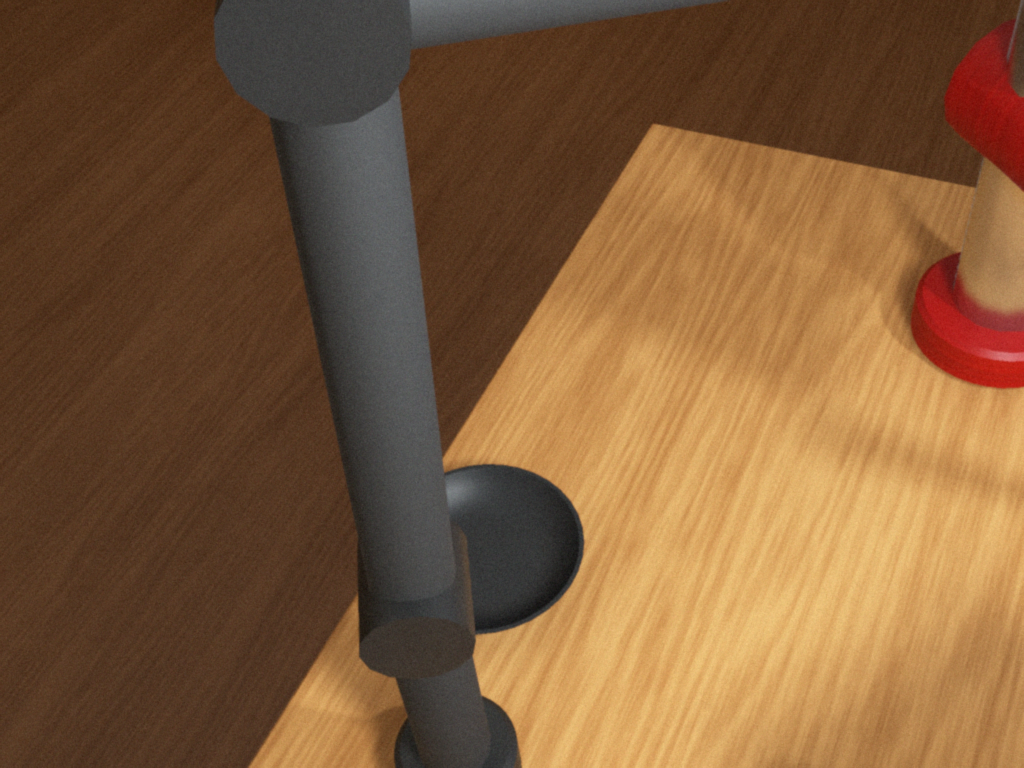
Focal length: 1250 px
- pixel (x=509, y=104) or pixel (x=471, y=519) farther away: pixel (x=509, y=104)
- pixel (x=1010, y=308) or pixel (x=347, y=538) farther away: pixel (x=347, y=538)
- pixel (x=342, y=589) or pixel (x=417, y=75) farther away: pixel (x=417, y=75)
